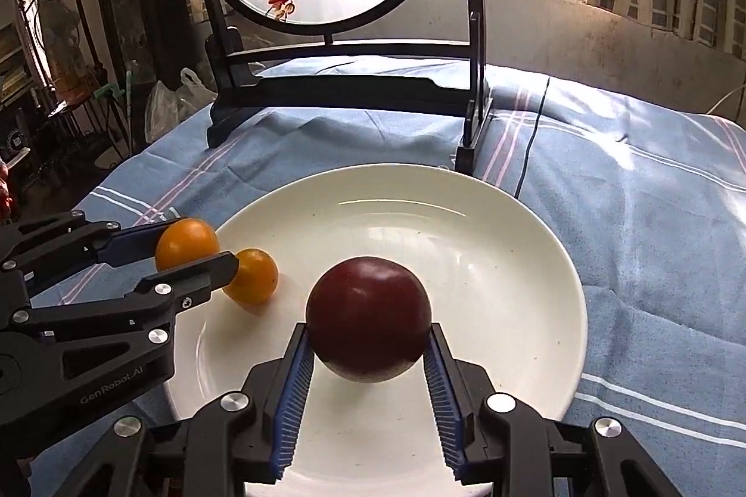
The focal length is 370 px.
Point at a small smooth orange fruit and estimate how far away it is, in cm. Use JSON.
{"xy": [252, 285], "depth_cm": 22.5}
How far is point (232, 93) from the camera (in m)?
0.471
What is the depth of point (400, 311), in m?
0.101
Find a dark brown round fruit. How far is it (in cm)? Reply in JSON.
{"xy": [368, 309], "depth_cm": 10.0}
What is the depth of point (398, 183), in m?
0.289
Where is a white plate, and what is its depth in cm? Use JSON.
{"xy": [501, 280], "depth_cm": 22.9}
